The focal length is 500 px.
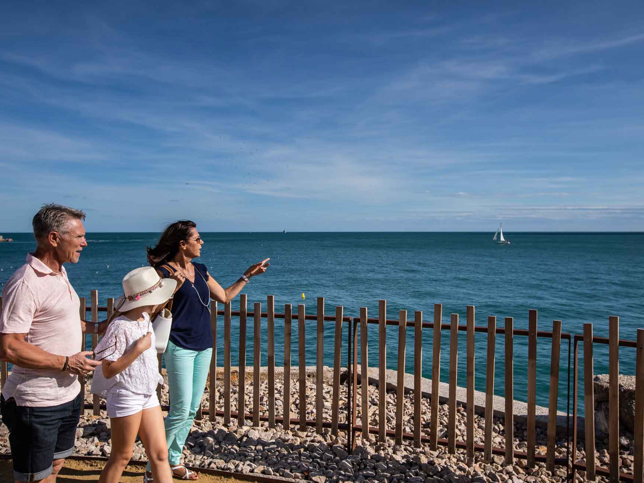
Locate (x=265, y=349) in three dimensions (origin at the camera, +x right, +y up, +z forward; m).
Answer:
(-2.05, -3.92, 18.32)

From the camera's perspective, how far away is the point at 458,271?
5232cm

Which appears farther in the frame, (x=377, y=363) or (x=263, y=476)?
(x=377, y=363)

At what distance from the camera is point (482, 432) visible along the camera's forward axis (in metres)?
6.46

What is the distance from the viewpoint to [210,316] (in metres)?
5.04

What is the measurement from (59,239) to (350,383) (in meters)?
3.15

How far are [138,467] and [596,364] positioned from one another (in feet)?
39.6

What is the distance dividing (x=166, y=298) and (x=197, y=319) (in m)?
0.86

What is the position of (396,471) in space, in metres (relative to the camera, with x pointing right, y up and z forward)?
(0.68, -2.09, 4.55)

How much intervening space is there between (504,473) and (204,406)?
3544 mm

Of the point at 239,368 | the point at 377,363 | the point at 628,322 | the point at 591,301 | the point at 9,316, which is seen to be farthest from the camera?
the point at 591,301

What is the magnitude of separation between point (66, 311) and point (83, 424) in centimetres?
295

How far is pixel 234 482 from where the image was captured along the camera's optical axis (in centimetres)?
422

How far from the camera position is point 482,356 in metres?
14.6

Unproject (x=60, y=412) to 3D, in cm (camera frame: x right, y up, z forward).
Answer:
(-157, -103, 306)

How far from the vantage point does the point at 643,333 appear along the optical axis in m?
3.93

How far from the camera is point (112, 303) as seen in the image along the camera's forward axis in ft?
18.1

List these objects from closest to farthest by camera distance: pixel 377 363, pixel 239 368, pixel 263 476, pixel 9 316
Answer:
pixel 9 316
pixel 263 476
pixel 239 368
pixel 377 363

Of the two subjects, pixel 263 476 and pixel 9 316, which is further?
pixel 263 476

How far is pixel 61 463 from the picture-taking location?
3.30m

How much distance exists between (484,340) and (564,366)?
3.16 meters

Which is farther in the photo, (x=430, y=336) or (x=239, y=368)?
(x=430, y=336)

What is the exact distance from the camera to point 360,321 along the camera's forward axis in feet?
16.3
